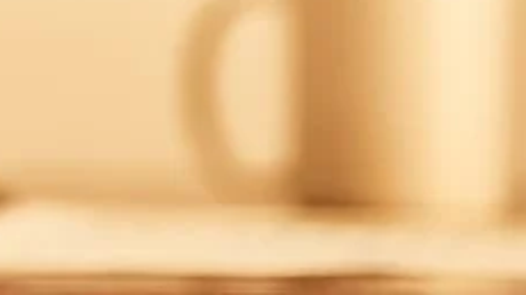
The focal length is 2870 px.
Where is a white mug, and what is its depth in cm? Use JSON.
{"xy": [376, 76], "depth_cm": 102.5}
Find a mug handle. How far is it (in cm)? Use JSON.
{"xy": [209, 90], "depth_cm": 114.5}
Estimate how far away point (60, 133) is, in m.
1.159
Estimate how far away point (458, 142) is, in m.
1.028
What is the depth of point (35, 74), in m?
1.161
